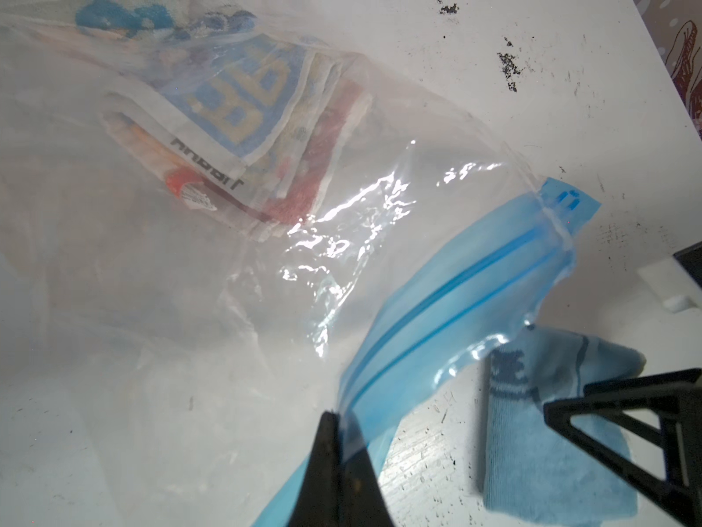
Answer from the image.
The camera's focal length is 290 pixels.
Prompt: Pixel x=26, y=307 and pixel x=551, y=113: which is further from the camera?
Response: Pixel x=551, y=113

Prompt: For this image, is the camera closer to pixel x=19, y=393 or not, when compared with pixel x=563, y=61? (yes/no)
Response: Yes

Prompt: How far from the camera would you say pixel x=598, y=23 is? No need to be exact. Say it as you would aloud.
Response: Four hundred fourteen millimetres

